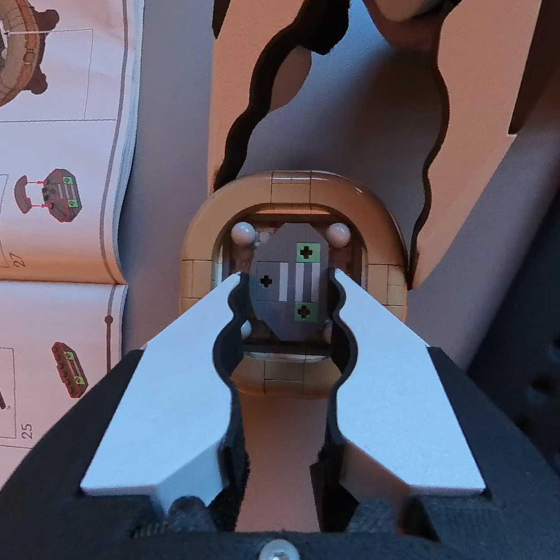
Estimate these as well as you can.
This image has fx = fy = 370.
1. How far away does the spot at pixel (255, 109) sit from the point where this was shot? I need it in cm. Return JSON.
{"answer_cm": 14.8}
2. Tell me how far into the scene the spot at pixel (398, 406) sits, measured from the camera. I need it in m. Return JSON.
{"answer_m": 0.075}
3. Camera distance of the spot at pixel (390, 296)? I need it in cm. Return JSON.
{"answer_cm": 14.6}
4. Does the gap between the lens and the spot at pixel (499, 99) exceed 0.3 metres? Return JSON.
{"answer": false}
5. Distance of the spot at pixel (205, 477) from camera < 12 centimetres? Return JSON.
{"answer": true}
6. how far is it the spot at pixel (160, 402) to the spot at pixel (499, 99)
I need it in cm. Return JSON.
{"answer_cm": 12.8}
